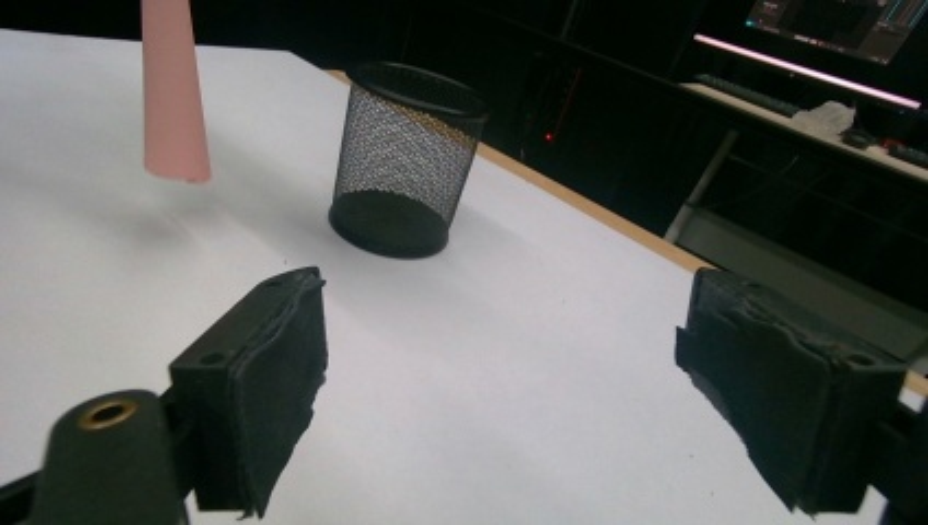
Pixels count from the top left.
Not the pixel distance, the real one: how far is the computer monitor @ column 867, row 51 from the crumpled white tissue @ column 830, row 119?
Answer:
42.1 centimeters
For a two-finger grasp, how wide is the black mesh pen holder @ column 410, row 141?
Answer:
7.6 centimeters
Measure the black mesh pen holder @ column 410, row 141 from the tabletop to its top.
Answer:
9.7 centimeters
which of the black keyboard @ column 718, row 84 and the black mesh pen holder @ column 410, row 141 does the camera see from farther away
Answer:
the black keyboard
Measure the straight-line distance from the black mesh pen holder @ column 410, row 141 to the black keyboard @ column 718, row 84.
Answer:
136.0 centimeters
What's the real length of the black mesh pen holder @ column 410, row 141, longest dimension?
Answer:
12.5 centimeters
